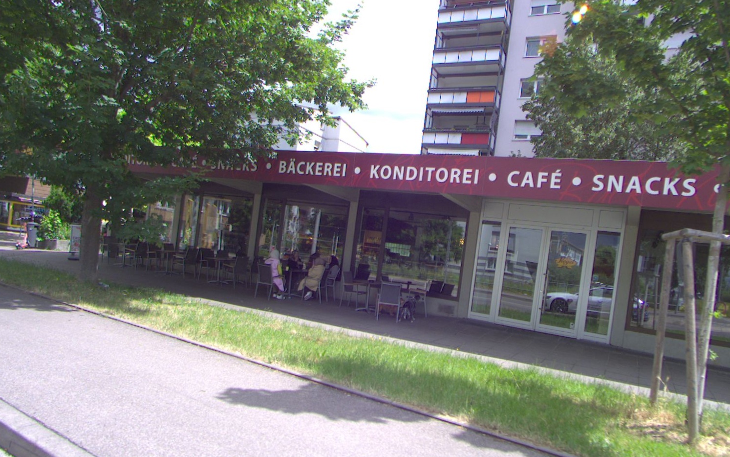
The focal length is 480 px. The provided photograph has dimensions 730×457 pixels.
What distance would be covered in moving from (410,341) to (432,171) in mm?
3373

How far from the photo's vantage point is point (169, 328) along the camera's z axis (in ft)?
23.4

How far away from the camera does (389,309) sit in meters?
12.0

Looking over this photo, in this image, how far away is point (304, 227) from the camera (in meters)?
21.9

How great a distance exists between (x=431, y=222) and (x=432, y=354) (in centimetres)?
1166

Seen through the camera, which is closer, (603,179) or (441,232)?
(603,179)

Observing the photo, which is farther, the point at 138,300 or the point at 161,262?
the point at 161,262

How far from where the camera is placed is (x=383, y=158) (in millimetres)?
10577

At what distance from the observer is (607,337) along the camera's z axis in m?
10.6

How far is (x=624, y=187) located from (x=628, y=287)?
10.6 feet

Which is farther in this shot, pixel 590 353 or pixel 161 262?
pixel 161 262

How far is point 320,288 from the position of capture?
1285 centimetres

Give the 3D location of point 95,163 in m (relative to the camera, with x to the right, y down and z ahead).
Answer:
(-4.43, -1.01, 8.25)

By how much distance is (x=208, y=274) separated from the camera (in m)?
16.6

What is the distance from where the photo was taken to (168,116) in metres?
10.9

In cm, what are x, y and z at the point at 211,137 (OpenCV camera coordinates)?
(-286, -163, 931)

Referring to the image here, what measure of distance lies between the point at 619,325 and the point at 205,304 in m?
9.09

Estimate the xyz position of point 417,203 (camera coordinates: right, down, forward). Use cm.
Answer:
(145, -64, 1313)

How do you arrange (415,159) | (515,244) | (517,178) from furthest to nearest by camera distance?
(515,244) → (415,159) → (517,178)

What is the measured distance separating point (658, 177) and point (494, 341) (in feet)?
14.0

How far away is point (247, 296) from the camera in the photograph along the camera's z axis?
42.4 ft

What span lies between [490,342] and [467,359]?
8.95 feet

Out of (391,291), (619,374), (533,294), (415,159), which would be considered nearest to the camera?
(619,374)
